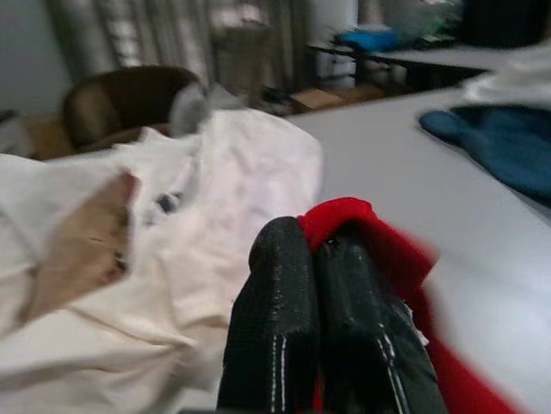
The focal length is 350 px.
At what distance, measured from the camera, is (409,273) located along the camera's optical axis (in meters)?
0.09

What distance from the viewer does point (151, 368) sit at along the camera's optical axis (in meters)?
0.22

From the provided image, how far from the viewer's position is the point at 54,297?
26.0cm

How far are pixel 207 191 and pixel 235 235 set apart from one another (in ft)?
0.47

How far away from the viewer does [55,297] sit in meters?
0.26

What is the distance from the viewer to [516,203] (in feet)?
1.30

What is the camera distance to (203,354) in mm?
243

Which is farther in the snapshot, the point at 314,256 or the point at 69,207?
the point at 69,207

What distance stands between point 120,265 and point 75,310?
0.09 meters

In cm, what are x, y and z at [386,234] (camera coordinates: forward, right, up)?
(8.2, 2.4, -0.5)

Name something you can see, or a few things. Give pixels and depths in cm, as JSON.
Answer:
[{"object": "red cloth", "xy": [345, 216], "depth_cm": 8.3}]

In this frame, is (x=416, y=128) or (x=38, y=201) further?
(x=416, y=128)

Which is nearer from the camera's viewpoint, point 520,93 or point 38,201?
point 38,201

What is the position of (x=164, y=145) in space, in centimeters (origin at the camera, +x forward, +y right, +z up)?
(66.9, -21.9, 12.3)

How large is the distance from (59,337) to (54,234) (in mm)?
122

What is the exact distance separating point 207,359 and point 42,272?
14.6 centimetres

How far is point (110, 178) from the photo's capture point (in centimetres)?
35.2

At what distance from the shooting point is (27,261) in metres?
0.27
